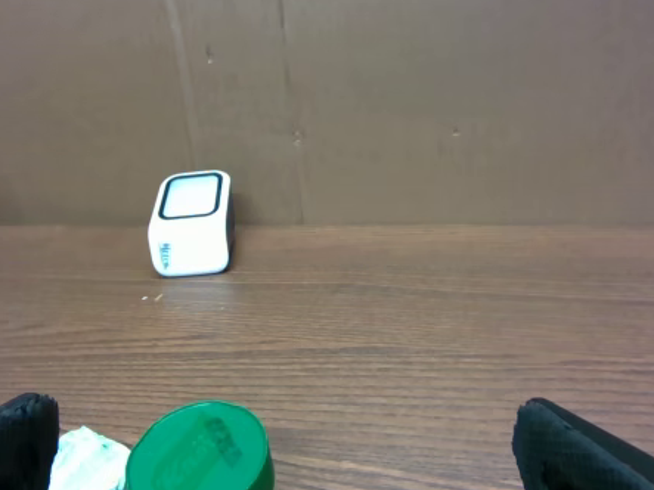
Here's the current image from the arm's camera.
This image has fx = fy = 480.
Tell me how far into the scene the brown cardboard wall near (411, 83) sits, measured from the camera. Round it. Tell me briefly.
22 inches.
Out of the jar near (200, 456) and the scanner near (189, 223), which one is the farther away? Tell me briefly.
The scanner is further.
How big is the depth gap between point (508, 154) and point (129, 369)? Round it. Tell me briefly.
7 inches farther.
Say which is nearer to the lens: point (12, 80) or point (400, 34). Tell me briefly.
I'd say point (400, 34).
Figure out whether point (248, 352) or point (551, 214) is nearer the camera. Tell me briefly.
Point (248, 352) is the nearer one.
